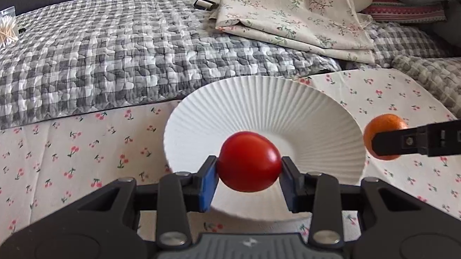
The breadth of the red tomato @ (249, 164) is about 0.03 m.
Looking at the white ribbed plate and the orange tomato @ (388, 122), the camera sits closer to the orange tomato.
